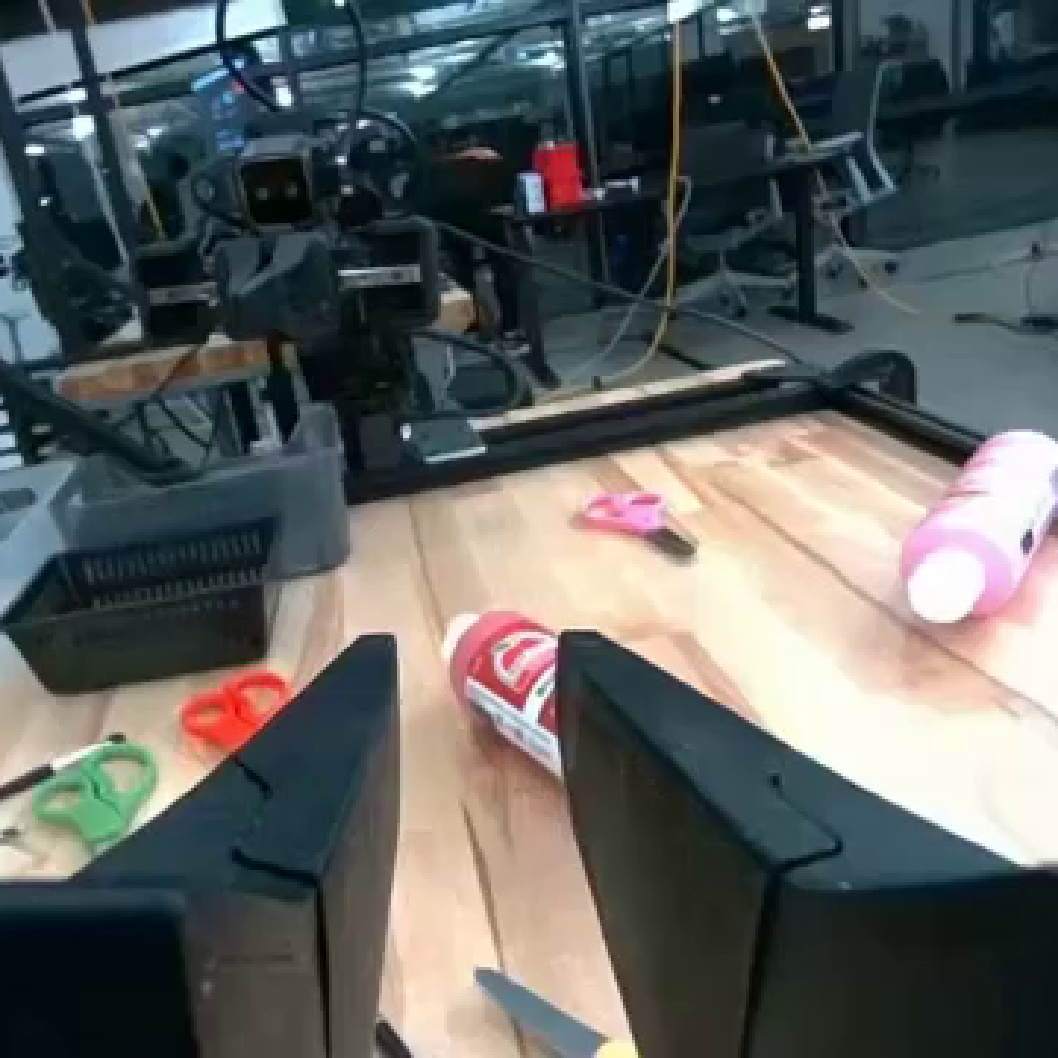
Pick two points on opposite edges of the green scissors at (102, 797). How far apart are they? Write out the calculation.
Physical size ≈ 4.9 cm
Edge pixels: (58, 825), (153, 765)
Size in pixels = √((153 - 58)² + (825 - 765)²) = 112 px
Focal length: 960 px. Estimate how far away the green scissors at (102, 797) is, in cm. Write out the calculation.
Distance = focal length · physical size / size in pixels = 960 · 4.9 / 112 = 42.0 cm
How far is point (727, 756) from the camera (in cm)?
7.3
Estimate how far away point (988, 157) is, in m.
4.642
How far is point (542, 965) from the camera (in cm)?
30.5
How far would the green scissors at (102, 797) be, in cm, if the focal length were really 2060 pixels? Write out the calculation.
Distance = focal length · physical size / size in pixels = 2060 · 4.9 / 112 = 90.1 cm
